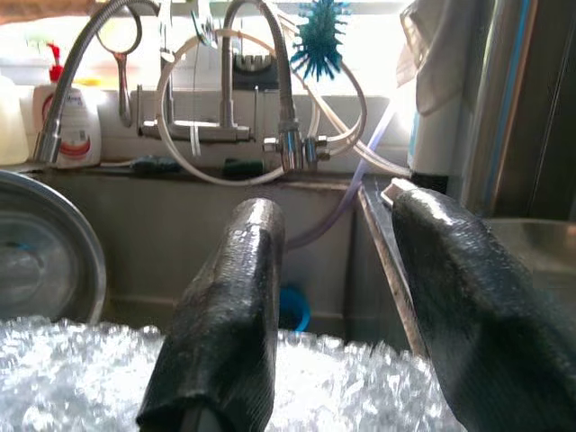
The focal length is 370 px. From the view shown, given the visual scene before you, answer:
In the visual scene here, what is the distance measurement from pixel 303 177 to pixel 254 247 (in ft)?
1.58

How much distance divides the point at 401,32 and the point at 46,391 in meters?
0.48

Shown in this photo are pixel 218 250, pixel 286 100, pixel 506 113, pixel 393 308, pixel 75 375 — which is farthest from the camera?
pixel 286 100

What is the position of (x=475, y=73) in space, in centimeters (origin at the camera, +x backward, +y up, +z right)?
(-33.6, 13.0, 18.5)

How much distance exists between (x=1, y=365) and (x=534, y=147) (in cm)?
37.8

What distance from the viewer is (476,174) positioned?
0.33 metres

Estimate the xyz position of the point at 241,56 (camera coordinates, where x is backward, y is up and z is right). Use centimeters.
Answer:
(-55.3, 23.8, -6.3)

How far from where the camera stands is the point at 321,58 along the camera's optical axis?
0.37m

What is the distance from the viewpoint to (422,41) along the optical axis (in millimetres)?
408

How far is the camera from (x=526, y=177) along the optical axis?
1.016ft

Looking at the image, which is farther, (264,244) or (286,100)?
(286,100)

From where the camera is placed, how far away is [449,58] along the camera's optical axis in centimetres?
37.8

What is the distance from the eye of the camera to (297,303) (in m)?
0.52

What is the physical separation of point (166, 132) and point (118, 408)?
1.559 feet

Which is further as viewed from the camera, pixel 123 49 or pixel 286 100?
pixel 123 49

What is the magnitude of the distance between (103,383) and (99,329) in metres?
0.03

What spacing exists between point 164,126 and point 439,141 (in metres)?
0.38

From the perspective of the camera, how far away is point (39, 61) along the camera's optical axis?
0.68 meters

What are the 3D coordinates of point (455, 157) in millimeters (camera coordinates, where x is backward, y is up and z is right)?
(-378, 55, 186)

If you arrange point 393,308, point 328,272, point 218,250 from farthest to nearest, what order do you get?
point 328,272 > point 393,308 > point 218,250

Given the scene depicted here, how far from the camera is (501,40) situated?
30.0 centimetres

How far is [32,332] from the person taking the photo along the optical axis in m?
0.14

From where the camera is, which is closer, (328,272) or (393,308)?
(393,308)
